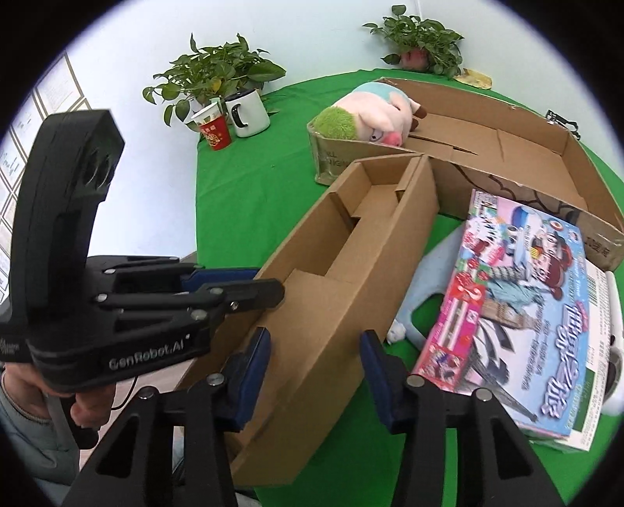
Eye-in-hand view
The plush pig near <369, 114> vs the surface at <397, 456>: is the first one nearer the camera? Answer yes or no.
no
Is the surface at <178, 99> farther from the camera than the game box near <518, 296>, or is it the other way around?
surface at <178, 99>
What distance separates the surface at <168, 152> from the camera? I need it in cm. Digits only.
79.0
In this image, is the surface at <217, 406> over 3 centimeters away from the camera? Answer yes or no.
yes
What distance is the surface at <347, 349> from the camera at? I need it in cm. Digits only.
11.3
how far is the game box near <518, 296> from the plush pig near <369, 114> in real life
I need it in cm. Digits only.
22.3
